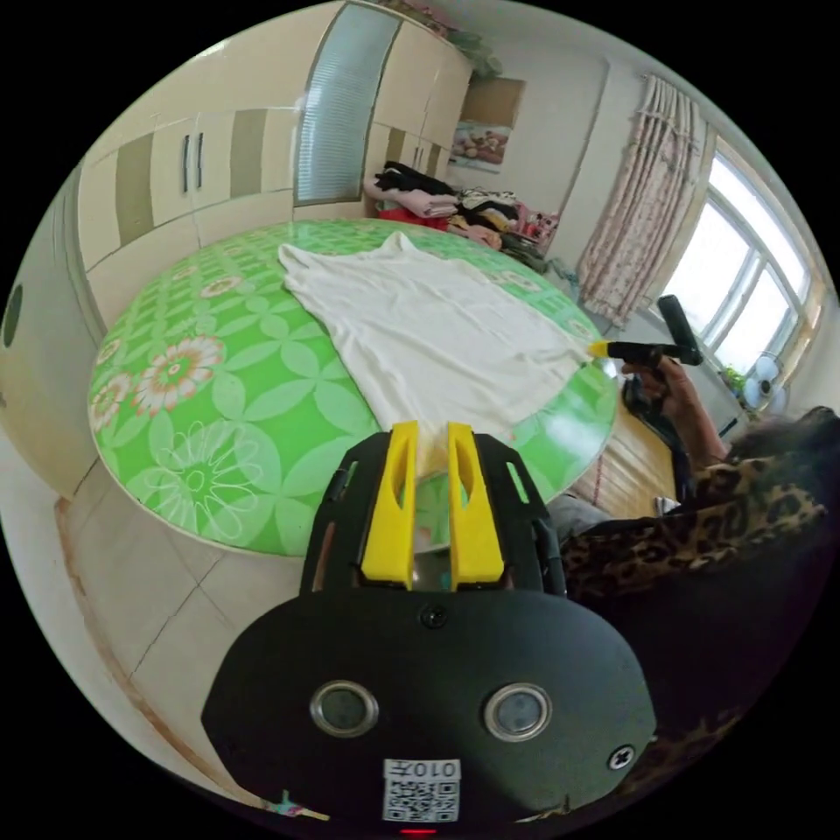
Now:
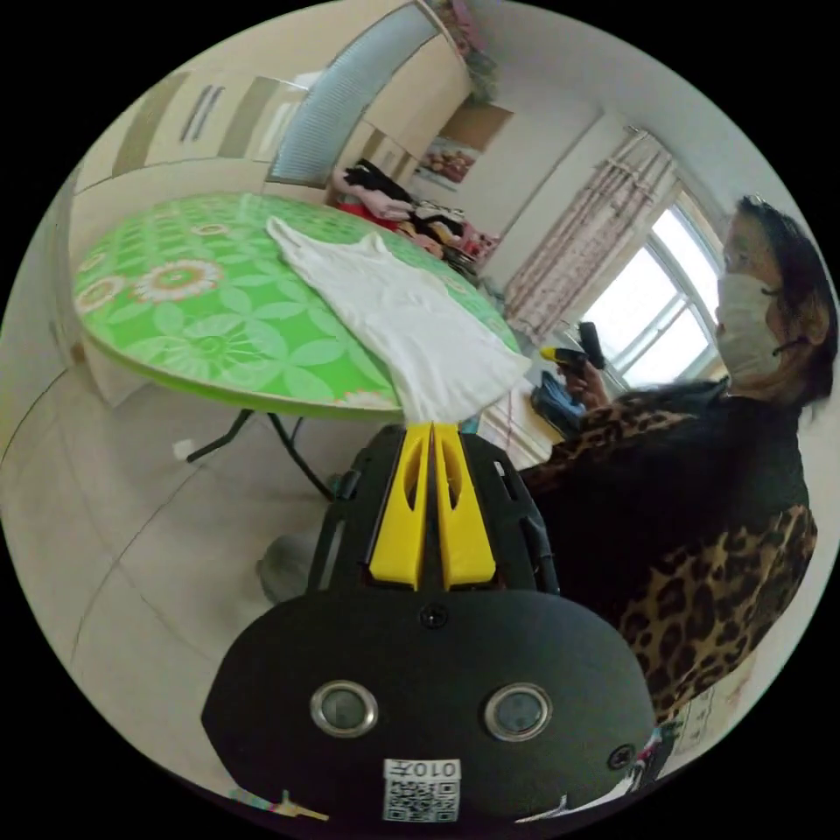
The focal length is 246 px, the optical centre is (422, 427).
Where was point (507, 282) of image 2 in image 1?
[578, 260]
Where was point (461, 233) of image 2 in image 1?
[516, 216]
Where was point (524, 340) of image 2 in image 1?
[605, 324]
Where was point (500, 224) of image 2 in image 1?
[555, 199]
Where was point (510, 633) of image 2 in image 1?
on the gripper
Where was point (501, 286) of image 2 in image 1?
[572, 266]
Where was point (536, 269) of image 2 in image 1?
[606, 243]
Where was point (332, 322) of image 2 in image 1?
[346, 400]
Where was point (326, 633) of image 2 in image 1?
on the gripper
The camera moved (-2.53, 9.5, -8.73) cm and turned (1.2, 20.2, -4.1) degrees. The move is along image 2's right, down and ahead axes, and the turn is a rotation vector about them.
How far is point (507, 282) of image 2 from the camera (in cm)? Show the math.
Same point in image 1: (578, 260)
Lens distortion: too large to triangulate
Estimated depth ≈ 187.9 cm
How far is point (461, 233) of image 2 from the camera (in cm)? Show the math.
Same point in image 1: (516, 216)
Lens distortion: too large to triangulate
Estimated depth ≈ 163.2 cm
